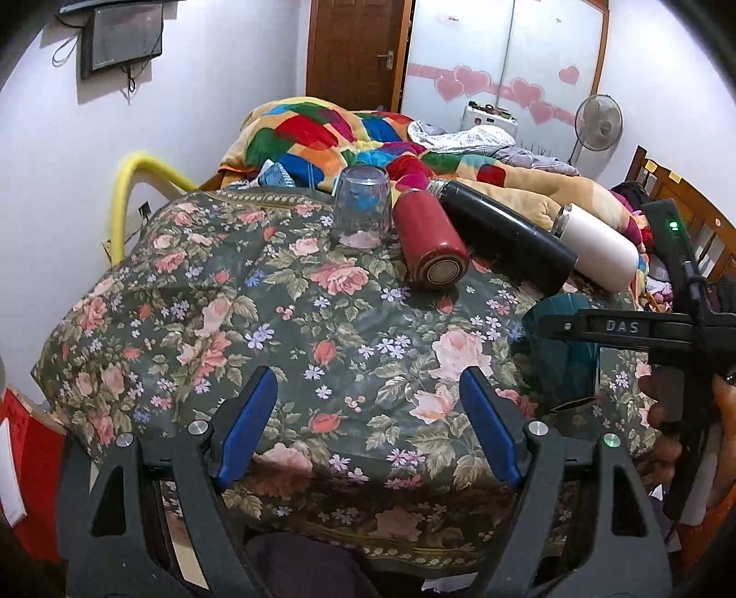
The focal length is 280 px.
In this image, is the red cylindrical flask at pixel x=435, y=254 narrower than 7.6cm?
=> Yes.
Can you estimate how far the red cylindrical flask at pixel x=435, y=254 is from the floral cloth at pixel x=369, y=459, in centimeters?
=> 17.8cm.
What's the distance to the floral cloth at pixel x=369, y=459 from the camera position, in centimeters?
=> 17.5cm.
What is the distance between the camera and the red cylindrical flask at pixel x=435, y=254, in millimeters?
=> 245mm.
